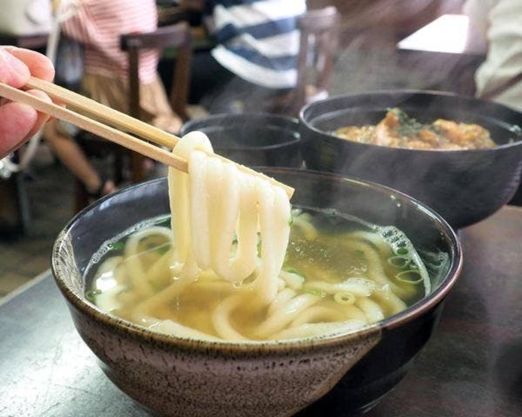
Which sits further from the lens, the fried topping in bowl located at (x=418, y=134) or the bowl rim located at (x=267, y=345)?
the fried topping in bowl
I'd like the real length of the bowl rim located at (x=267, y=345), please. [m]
0.194 metres
